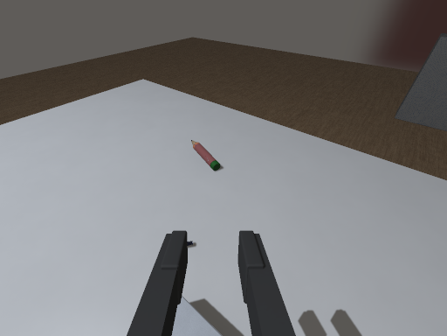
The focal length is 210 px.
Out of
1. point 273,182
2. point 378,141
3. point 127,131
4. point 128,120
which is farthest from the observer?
point 378,141

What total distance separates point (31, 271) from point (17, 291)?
0.020m

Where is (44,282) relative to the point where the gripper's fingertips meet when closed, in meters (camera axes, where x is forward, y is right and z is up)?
(0.148, -0.194, -0.094)

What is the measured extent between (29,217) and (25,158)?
16.9 cm

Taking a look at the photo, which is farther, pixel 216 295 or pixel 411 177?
pixel 411 177

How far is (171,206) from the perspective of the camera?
0.313 meters

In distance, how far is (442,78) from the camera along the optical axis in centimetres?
177.2

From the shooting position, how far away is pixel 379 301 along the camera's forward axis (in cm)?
21.9

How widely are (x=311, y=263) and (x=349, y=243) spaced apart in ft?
0.200

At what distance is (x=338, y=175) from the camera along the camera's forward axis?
1.189ft

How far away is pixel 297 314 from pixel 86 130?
520 millimetres

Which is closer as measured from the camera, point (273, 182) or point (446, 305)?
point (446, 305)

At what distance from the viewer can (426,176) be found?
360 mm

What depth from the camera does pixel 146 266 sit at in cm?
24.7

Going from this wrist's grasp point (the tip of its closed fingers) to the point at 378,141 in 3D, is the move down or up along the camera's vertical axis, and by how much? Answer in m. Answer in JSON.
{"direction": "up", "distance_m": 0.261}

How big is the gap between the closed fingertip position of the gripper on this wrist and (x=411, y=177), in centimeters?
42.0

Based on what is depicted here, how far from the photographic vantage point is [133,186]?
1.131 feet

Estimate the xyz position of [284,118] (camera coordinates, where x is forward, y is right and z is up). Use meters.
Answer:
(2.134, 0.613, 0.498)

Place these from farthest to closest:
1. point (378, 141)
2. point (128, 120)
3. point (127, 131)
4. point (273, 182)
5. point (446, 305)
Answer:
point (378, 141), point (128, 120), point (127, 131), point (273, 182), point (446, 305)

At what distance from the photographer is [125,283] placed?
0.233 meters

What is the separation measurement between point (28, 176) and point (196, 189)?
296 millimetres

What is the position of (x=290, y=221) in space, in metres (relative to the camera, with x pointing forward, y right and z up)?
(0.292, 0.094, -0.074)

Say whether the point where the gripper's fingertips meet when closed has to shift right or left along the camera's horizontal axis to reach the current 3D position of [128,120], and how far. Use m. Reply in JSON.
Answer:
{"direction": "left", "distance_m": 0.226}

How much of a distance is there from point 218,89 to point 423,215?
8.787 feet

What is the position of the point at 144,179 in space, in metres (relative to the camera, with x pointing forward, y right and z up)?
(0.359, -0.134, -0.019)

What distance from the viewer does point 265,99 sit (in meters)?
2.493
